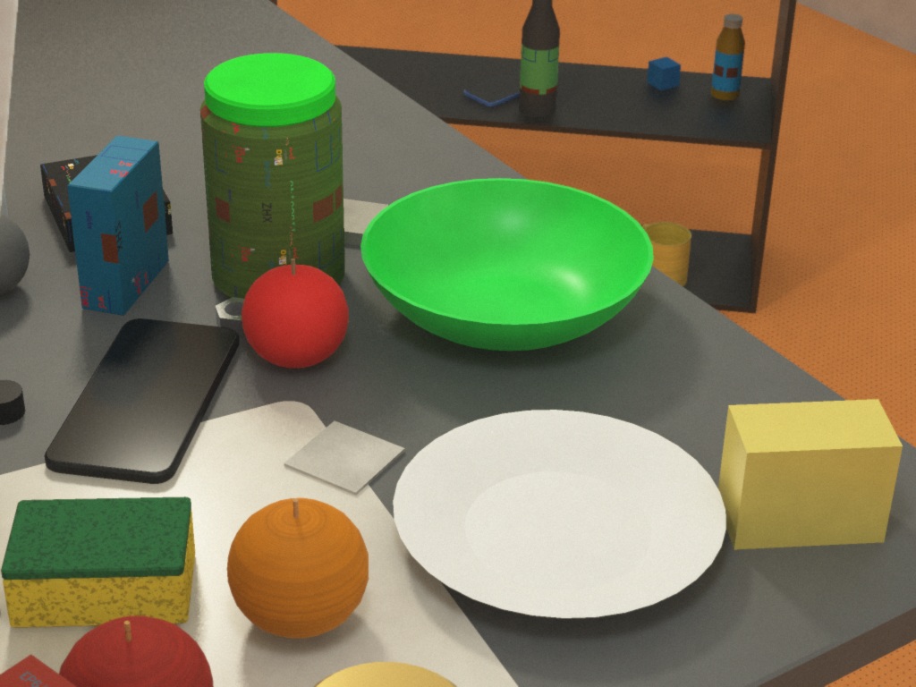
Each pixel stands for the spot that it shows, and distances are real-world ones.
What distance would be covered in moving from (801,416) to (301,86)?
1.229 ft

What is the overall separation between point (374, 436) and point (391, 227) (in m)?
0.189

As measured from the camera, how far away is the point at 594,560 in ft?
3.018

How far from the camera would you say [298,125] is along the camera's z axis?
106.5 cm

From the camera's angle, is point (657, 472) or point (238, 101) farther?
point (238, 101)

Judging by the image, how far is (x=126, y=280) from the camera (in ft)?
3.665

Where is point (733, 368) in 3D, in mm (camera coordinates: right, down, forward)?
(172, 16, 1084)

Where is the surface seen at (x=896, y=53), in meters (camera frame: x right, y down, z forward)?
(0.962, -0.636, 3.807)

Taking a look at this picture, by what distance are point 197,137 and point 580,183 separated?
1.978m

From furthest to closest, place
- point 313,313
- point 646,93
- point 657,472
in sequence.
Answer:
point 646,93 → point 313,313 → point 657,472

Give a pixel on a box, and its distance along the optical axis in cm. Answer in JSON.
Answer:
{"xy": [119, 224], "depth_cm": 109.3}

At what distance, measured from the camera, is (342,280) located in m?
1.154

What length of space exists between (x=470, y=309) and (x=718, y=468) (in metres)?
0.216

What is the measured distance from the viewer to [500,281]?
116.0cm

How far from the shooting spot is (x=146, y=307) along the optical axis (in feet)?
3.717

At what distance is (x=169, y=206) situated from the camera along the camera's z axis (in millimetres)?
1201

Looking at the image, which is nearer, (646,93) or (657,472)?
(657,472)

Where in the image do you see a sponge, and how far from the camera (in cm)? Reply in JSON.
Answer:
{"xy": [98, 561], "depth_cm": 86.0}

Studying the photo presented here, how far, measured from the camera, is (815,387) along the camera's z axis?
1068mm
